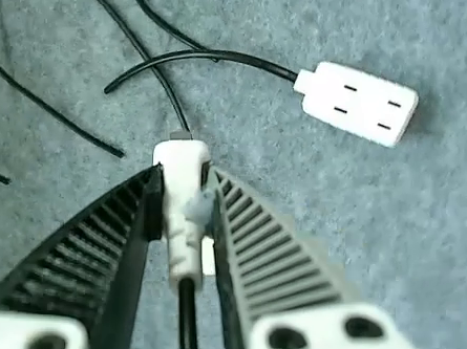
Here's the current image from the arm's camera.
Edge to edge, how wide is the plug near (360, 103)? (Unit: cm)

Around 2.9 cm, I'd say.

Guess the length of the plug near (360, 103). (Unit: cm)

Best guess, 5.5 cm.

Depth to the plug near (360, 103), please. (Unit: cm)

22.4 cm.

